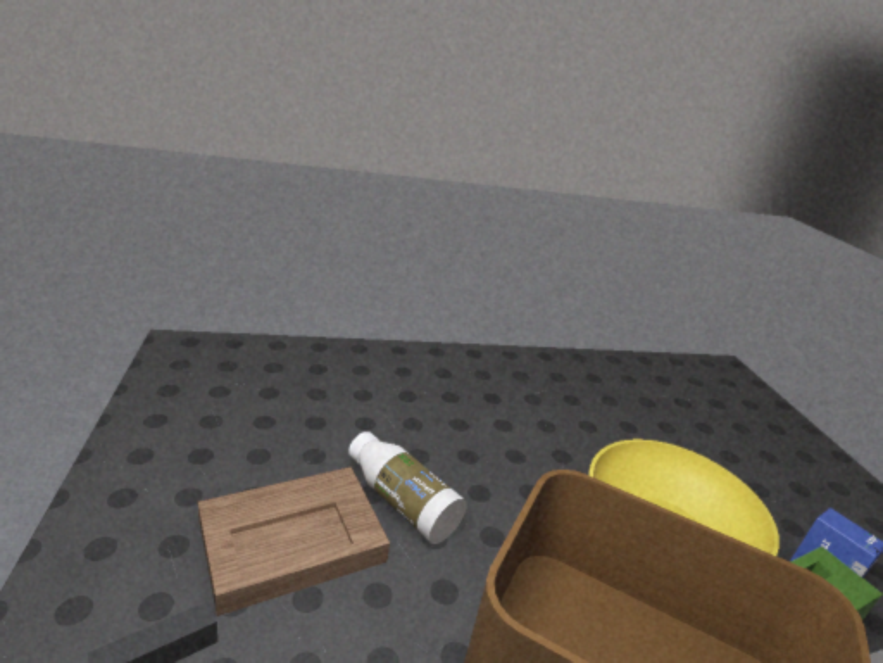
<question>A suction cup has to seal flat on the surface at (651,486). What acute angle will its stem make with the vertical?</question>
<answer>34 degrees</answer>
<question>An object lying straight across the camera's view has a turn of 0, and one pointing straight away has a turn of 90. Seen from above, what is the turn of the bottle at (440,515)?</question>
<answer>45 degrees</answer>
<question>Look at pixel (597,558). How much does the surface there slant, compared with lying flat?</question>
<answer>90 degrees</answer>
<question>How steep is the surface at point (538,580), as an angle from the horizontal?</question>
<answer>0 degrees</answer>
